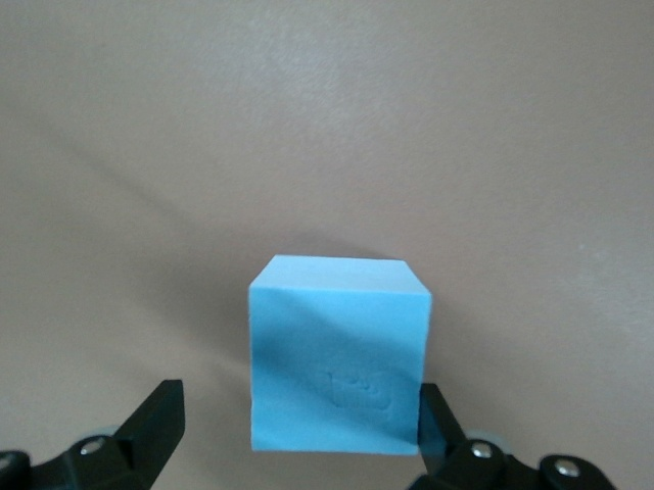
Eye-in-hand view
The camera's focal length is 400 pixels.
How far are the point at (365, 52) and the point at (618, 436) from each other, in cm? roughly 23.3 centimetres
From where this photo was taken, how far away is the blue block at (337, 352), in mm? roughly 132 millimetres
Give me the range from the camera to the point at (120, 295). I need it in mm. roughly 196 millimetres
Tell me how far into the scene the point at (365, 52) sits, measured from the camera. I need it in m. roughly 0.180 metres
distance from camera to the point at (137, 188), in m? roughly 0.189 metres
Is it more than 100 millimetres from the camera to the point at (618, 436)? yes
